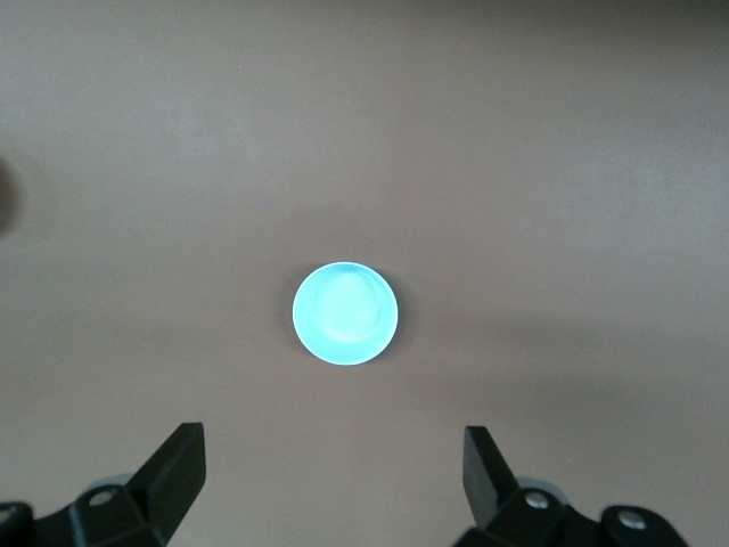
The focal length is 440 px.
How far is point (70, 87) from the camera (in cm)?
52.7
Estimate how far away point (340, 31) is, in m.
0.507
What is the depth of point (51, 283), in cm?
55.8
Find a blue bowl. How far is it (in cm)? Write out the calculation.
Position in the image: (345, 304)
Edges: (293, 313), (396, 313)
Size in pixels = 396 - 293 = 103 px
Physical size ≈ 12.4 cm
Depth = focal length × physical size / size in pixels = 440 × 12.4 / 103 = 53.0 cm
